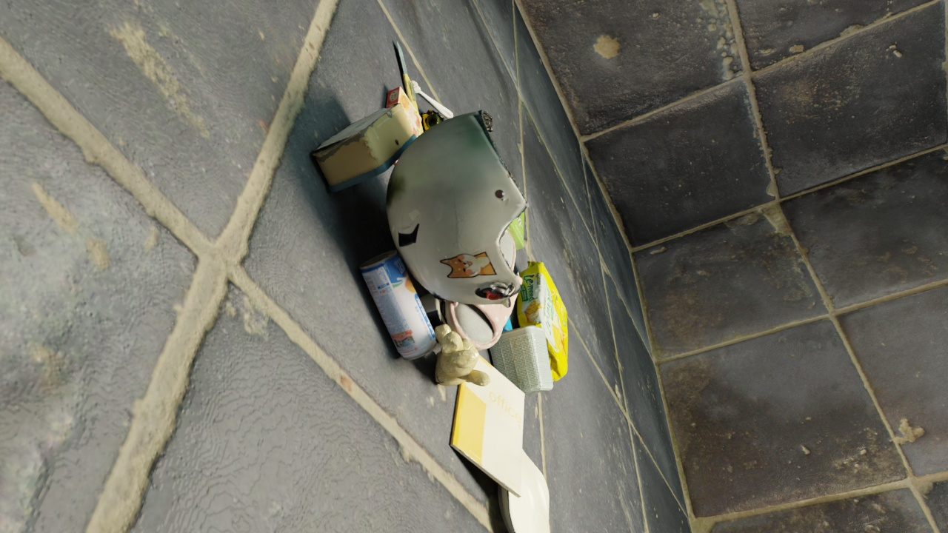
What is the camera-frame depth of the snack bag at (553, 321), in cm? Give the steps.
Edges: (520, 273), (566, 373)
Actual size across the view: about 23.6 cm
Size in pixels = sqrt((566 - 520)^2 + (373 - 273)^2) = 110 px
Focal length: about 680 px
Distance from the camera = focal length * actual size / size in pixels = 680 * 23.6 / 110 = 145.9 cm
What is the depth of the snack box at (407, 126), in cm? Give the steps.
Edges: (387, 92), (398, 158)
Actual size across the view: about 11.0 cm
Size in pixels = sqrt((398 - 387)^2 + (158 - 92)^2) = 67 px
Distance from the camera = focal length * actual size / size in pixels = 680 * 11.0 / 67 = 111.6 cm
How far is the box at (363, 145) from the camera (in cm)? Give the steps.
Edges: (320, 172), (412, 124)
Actual size across the view: about 13.6 cm
Size in pixels = sqrt((412 - 320)^2 + (172 - 124)^2) = 104 px
Distance from the camera = focal length * actual size / size in pixels = 680 * 13.6 / 104 = 88.9 cm
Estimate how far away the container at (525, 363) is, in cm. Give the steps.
Edges: (514, 328), (527, 393)
Actual size across the view: about 11.8 cm
Size in pixels = sqrt((527 - 514)^2 + (393 - 328)^2) = 66 px
Distance from the camera = focal length * actual size / size in pixels = 680 * 11.8 / 66 = 121.6 cm
